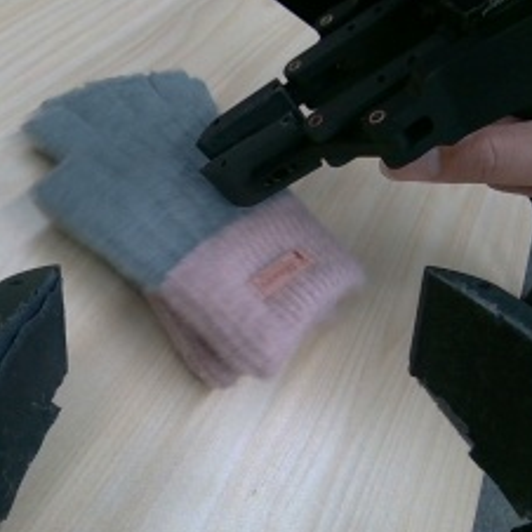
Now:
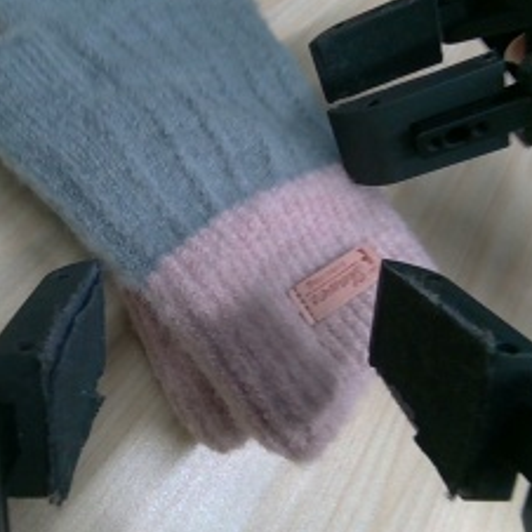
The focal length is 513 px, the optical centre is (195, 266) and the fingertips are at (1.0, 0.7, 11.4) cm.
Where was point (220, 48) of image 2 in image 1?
[190, 144]
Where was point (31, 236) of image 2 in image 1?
[90, 275]
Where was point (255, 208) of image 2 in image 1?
[221, 236]
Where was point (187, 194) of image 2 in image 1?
[178, 234]
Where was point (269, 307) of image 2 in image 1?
[234, 292]
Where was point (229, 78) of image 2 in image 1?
[198, 161]
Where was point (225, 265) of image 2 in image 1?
[205, 271]
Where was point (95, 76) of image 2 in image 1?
[114, 176]
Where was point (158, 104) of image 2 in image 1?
[153, 185]
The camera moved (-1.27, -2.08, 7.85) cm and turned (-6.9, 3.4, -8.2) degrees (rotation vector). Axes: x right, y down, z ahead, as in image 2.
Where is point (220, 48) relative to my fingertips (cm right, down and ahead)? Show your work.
Same point in image 1: (190, 144)
Lens distortion: small
Corrected for the turn = (190, 144) rotated by (6.9, -3.4, 8.2) degrees = (182, 75)
Parallax in x = 182 - 220 = -38 px
Pixels from centre = 182 - 195 = -13 px
Depth = (focal length * move right - pixels from centre * move ahead) / parallax = (513 * (-1.27) - (-13) * 7.85) / (-38) = (-651.51 - (-102.05)) / (-38) = -549.46 / (-38) = 14.5 cm
Right of the camera = (x - centre x) * depth / focal length = (220 - 195) * 14.5 / 513 = 0.7 cm
Down from the camera = (y - centre y) * depth / focal length = (48 - 266) * 14.5 / 513 = -6.2 cm
Offset = (right, down, depth) - fingertips = (0.7, -6.2, 14.5) - (1.0, 0.7, 11.4) = (-0.3, -6.9, 3.1) cm
If I closed now, would that point be between the fingertips? no
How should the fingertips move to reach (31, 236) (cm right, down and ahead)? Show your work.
Same point in image 1: (90, 275)
Lens distortion: small
Corrected for the turn = (90, 275) rotated by (6.9, -3.4, 8.2) degrees = (61, 195)
Parallax in y = 195 - 236 = -41 px
Pixels from centre = 195 - 266 = -71 px
Depth = (focal length * move down - pixels from centre * move ahead) / parallax = (513 * (-2.08) - (-71) * 7.85) / (-41) = (-1067.04 - (-557.35)) / (-41) = -509.69 / (-41) = 12.4 cm
Right of the camera = (x - centre x) * depth / focal length = (31 - 195) * 12.4 / 513 = -4.0 cm
Down from the camera = (y - centre y) * depth / focal length = (236 - 266) * 12.4 / 513 = -0.7 cm
Offset = (right, down, depth) - fingertips = (-4.0, -0.7, 12.4) - (1.0, 0.7, 11.4) = (-5.0, -1.4, 1.0) cm
If I closed now, would that point be between the fingertips? no
